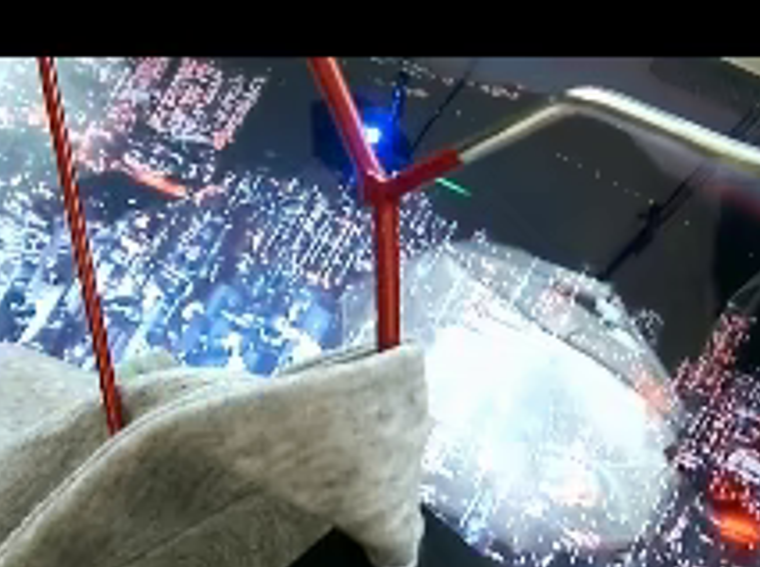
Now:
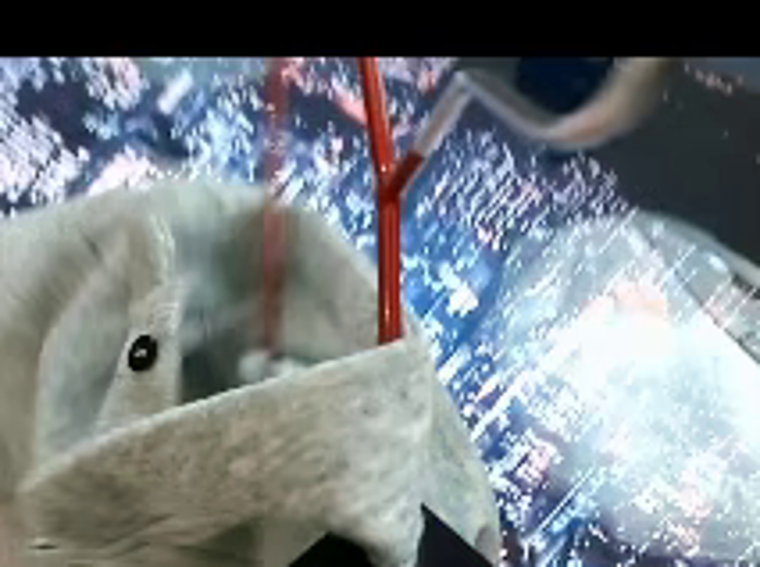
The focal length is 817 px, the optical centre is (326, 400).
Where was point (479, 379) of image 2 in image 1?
hidden
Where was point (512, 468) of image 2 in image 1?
hidden
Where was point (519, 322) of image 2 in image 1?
hidden
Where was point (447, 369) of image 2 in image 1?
hidden
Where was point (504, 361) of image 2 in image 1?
hidden
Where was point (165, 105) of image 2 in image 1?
out of view
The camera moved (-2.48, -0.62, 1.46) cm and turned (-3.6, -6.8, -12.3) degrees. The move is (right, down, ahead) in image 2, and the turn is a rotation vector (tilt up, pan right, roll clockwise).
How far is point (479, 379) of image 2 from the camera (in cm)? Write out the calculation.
Same point in image 1: hidden, so can't triangulate
Depth by eye ~ 48.7 cm
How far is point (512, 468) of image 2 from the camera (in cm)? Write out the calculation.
Same point in image 1: hidden, so can't triangulate
Depth by eye ~ 47.9 cm
